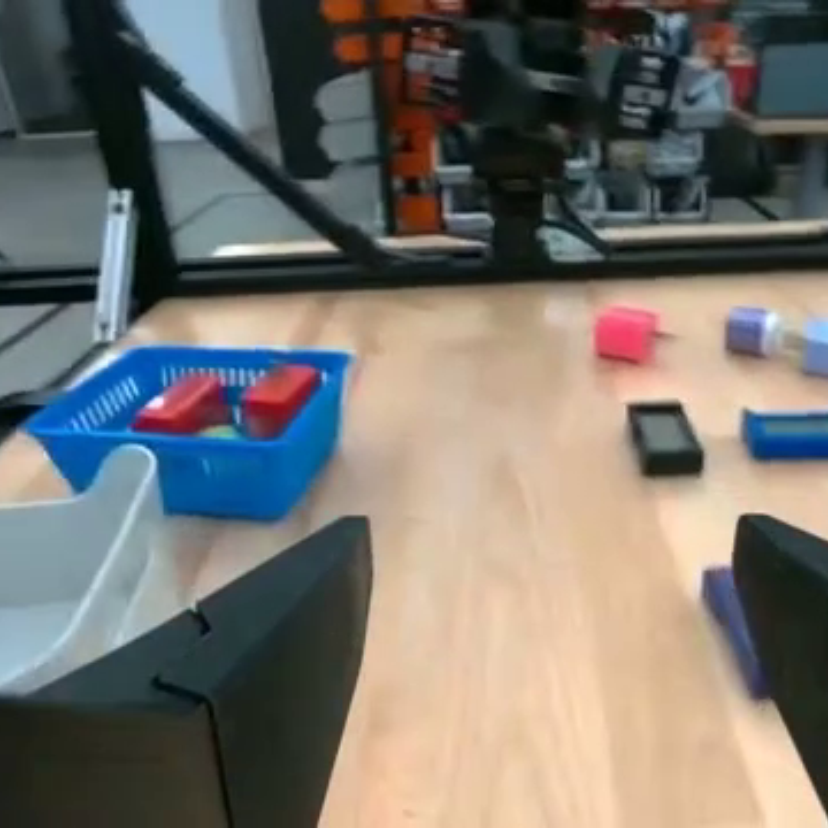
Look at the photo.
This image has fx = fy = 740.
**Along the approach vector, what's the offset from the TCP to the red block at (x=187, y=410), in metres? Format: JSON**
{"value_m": 0.299}

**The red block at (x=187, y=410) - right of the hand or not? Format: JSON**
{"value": false}

